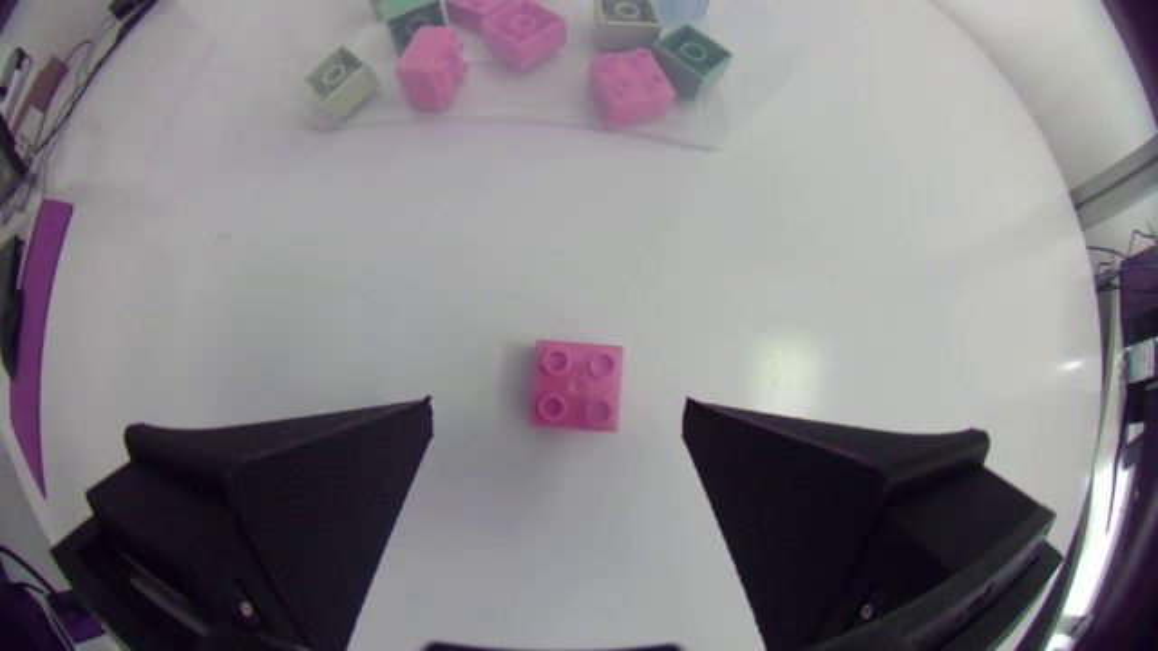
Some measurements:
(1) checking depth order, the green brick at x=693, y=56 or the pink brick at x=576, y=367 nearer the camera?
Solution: the pink brick
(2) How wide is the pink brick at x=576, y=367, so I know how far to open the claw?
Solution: 3.1 centimetres
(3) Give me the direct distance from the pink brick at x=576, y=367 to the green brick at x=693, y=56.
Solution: 15.9 centimetres
